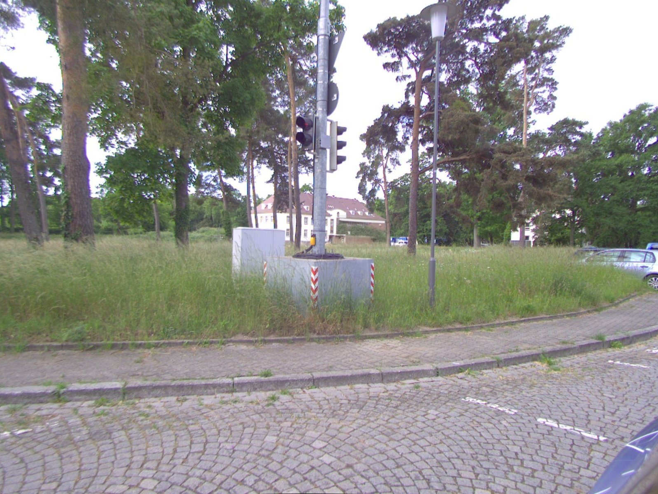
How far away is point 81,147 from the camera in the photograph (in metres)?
9.64

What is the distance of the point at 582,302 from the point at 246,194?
40452 millimetres

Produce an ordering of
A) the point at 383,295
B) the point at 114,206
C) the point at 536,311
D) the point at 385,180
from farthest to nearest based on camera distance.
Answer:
the point at 385,180, the point at 114,206, the point at 536,311, the point at 383,295

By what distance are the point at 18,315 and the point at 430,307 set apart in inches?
246

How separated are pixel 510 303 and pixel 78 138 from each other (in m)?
10.3

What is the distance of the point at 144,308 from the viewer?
5.89 metres

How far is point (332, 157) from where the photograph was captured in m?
7.33

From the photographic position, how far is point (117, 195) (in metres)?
17.4

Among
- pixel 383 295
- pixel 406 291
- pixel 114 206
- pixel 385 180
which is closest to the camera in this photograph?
pixel 383 295

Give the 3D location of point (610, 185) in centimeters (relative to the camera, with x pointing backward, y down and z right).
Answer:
(-6719, -947, 4491)

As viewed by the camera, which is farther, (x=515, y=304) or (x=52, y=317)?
(x=515, y=304)

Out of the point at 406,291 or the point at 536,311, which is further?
the point at 536,311

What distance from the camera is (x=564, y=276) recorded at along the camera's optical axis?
975 cm

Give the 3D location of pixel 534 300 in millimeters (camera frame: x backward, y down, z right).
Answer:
(-8459, 1041, 4137)

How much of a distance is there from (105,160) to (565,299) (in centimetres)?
1534

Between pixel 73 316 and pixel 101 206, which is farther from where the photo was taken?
pixel 101 206

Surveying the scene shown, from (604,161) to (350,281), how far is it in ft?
244

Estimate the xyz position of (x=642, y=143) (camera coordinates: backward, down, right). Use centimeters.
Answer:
(-7489, -1768, 5557)

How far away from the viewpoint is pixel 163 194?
777 inches

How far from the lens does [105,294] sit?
5887 millimetres

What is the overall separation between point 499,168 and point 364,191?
167ft

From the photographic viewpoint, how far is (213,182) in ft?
195

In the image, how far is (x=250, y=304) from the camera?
20.2 ft
